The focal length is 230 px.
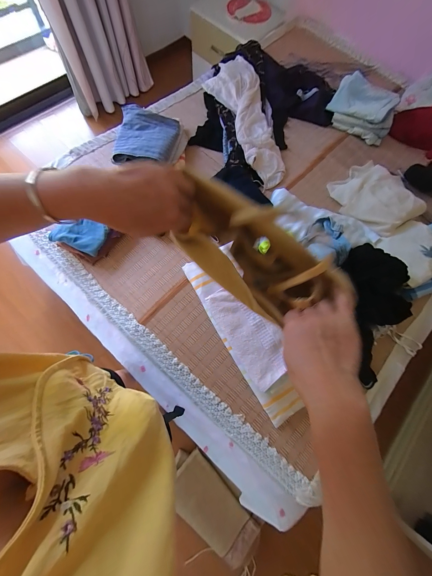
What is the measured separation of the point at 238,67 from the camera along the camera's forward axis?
44.82 inches

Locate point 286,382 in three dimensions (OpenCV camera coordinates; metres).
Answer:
(0.207, 0.277, 0.661)

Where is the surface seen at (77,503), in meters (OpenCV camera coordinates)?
(-0.109, 0.170, 0.179)

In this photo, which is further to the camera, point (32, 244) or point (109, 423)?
point (32, 244)

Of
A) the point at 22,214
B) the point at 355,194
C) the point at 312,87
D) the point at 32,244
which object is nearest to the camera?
the point at 22,214

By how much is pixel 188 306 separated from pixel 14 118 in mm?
2292

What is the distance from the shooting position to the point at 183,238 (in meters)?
0.294

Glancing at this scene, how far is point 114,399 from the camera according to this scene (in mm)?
359

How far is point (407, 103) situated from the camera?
1.166 meters

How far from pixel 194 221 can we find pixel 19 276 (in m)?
1.289

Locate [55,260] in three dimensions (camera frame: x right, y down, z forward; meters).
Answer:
(-0.588, -0.102, 0.827)

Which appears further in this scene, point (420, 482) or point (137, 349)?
point (420, 482)

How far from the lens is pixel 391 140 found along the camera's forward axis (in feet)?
3.761

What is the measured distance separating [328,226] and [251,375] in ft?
1.874

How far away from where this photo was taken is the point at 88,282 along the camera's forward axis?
2.611ft

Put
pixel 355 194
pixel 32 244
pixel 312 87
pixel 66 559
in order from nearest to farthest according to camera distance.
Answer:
1. pixel 66 559
2. pixel 32 244
3. pixel 355 194
4. pixel 312 87

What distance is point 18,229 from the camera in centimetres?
25.1

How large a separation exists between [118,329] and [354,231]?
928 millimetres

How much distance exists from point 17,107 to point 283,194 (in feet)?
7.406

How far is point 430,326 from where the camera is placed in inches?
32.67

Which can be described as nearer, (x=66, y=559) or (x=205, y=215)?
(x=66, y=559)

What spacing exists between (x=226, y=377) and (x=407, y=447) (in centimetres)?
124.4

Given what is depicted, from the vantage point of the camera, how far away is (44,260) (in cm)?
84.1
